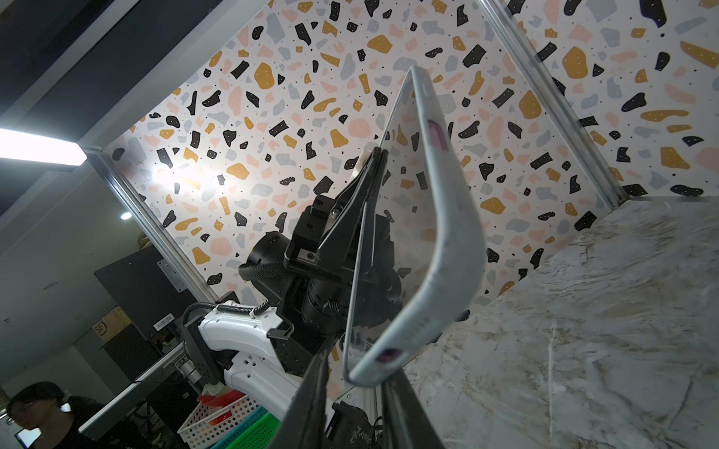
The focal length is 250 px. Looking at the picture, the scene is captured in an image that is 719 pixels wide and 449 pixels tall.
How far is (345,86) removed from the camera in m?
0.690

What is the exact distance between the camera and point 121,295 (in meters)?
0.702

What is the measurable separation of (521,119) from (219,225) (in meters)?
0.865

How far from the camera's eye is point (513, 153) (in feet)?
2.199

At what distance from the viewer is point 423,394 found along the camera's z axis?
530 millimetres

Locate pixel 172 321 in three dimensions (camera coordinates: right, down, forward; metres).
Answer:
(-0.549, 0.281, 0.759)

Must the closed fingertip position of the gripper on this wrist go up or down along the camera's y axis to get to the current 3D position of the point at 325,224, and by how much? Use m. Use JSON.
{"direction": "up", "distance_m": 0.049}

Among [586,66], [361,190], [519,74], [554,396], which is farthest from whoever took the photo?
[519,74]

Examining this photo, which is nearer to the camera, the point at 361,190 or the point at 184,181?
the point at 361,190

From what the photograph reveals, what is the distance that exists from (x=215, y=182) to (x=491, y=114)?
774mm

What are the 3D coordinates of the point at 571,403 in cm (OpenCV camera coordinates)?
(30.3, 23.7, 35.0)

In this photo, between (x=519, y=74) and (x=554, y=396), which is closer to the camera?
(x=554, y=396)

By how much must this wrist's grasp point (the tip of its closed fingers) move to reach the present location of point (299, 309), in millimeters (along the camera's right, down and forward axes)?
(-61, 41, 187)

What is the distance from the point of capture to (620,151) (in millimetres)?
583

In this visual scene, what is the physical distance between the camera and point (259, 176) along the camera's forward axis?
0.711m

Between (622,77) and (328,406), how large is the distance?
0.806 meters

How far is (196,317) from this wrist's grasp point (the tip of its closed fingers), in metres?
0.413

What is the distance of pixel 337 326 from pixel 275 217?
51.0 cm

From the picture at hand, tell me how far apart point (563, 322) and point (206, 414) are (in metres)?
0.931

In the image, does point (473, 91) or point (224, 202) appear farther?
point (224, 202)

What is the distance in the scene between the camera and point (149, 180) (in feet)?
2.325

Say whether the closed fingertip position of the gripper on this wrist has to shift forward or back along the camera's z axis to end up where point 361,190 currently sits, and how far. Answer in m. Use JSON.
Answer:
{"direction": "forward", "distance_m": 0.072}

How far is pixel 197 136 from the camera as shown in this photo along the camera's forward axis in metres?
0.708

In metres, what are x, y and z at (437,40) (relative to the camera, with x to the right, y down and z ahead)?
(0.220, -0.448, 0.662)

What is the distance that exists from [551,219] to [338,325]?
2.273 ft

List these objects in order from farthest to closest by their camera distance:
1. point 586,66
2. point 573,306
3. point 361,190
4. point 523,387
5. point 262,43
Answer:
1. point 262,43
2. point 586,66
3. point 573,306
4. point 523,387
5. point 361,190

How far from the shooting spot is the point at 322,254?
18.6cm
